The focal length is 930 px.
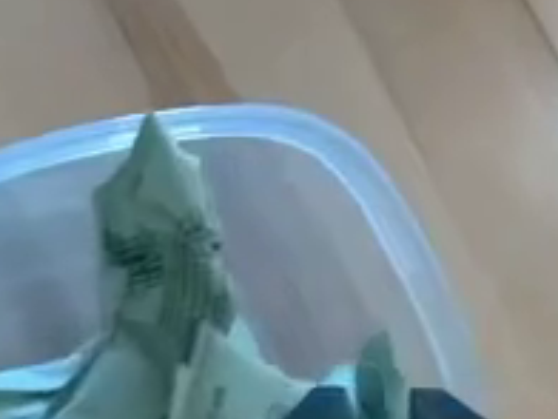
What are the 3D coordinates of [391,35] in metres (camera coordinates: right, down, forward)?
(0.027, -0.041, 0.221)

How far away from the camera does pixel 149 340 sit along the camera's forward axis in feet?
0.414

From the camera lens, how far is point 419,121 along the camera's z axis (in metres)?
0.216

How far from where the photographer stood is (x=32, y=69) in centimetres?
18.0

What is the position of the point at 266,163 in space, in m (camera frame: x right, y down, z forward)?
(-0.002, -0.007, 0.138)

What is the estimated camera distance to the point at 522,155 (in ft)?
0.744

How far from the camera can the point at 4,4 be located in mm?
183

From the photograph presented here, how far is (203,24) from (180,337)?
0.306 feet

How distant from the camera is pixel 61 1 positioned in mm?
188

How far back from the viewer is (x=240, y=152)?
13.3cm

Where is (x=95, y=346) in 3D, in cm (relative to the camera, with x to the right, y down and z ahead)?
(-2.6, 1.9, 13.0)

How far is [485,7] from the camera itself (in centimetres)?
23.7

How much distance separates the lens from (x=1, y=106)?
0.576 feet

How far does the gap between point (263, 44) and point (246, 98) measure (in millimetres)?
14

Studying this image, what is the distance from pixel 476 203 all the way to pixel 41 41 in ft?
0.336
